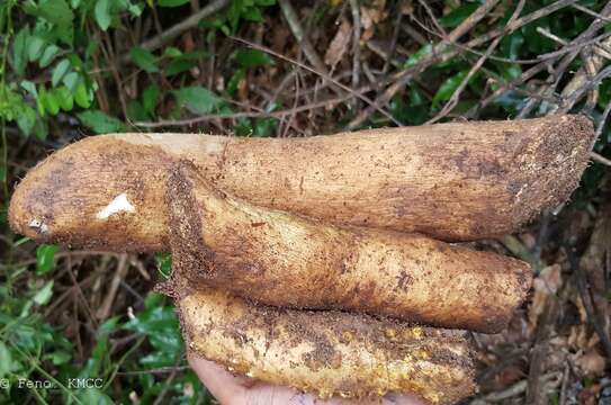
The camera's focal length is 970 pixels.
I need to know: is the point at (x=486, y=156) over 20 cm from the camera? Yes or no? -> yes
Report the point-to-point distance between the point at (x=128, y=245) and the large yam tuber @ (x=315, y=178). -> 11.5 cm
Can you measure the point at (x=384, y=170) to the point at (x=486, y=156)? -> 5.9 cm
